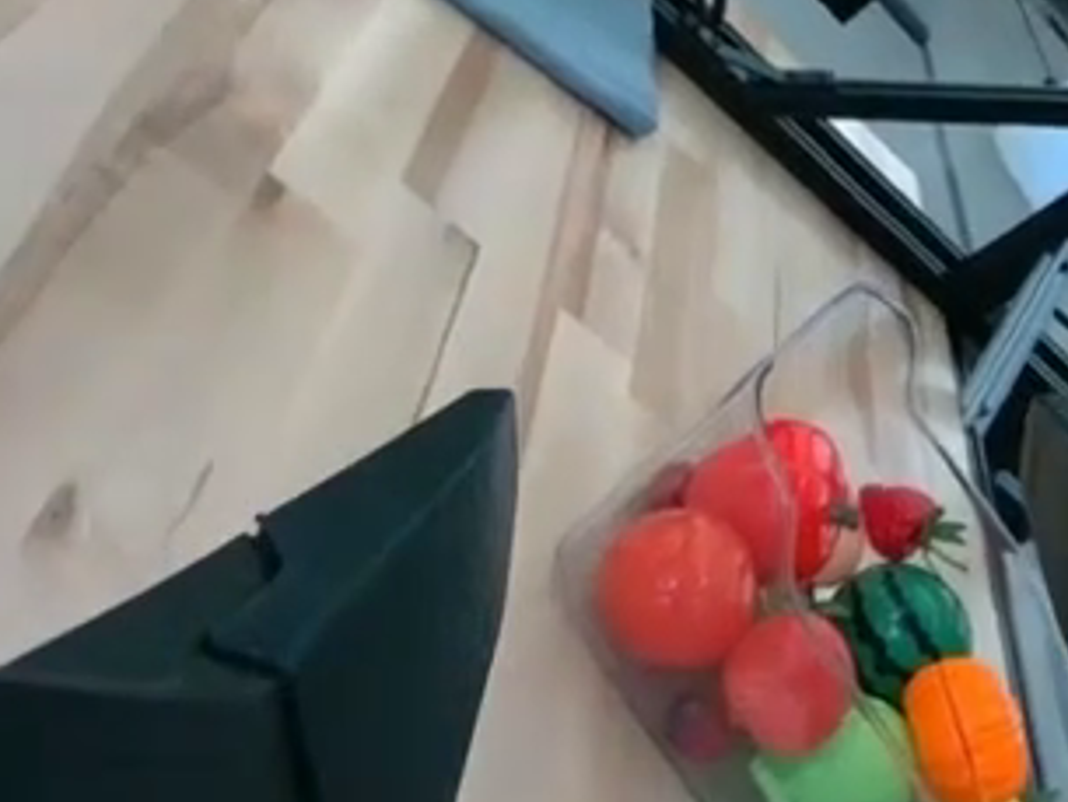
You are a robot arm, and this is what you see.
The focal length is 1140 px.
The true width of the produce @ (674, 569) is 2.1 inches.
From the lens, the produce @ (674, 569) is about 15.0 inches away.
